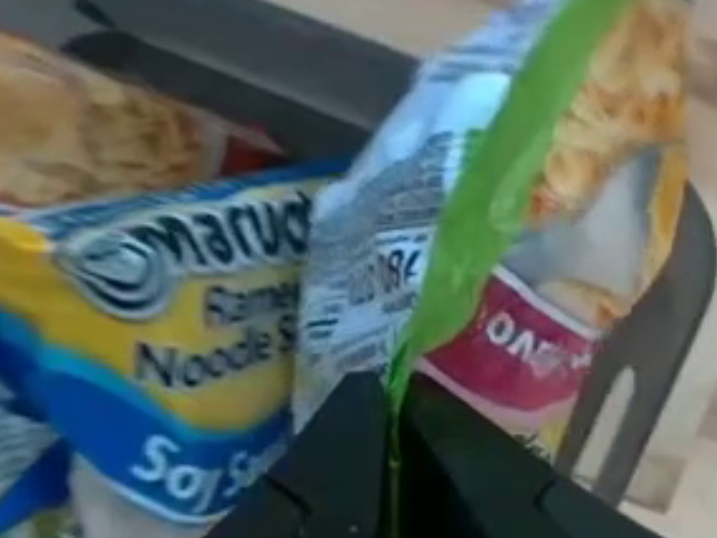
The real-world distance between the spot at pixel (6, 339) and the spot at pixel (319, 114) is approximately 123 mm.
The distance separating the spot at pixel (11, 281) and the spot at pixel (311, 524) is roughly 94 mm.
The distance between the lens and the spot at pixel (188, 306) is 148 mm.
